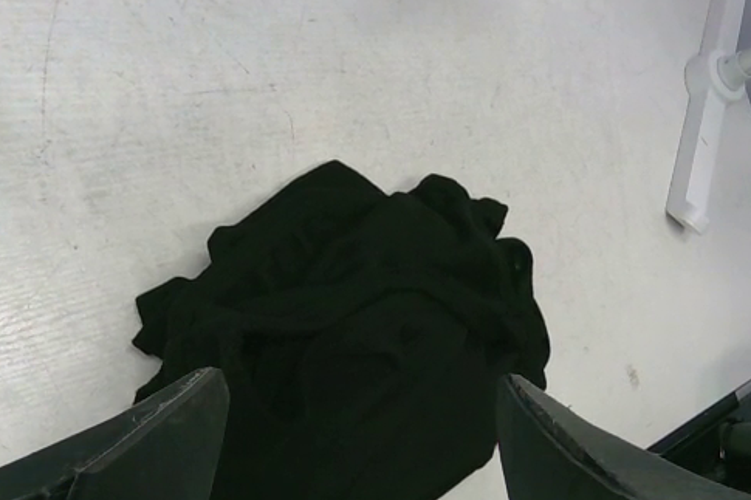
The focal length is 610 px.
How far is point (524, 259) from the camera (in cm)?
40.2
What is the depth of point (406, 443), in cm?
32.4
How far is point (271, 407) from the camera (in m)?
0.27
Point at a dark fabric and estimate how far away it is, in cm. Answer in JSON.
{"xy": [360, 313], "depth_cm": 28.8}
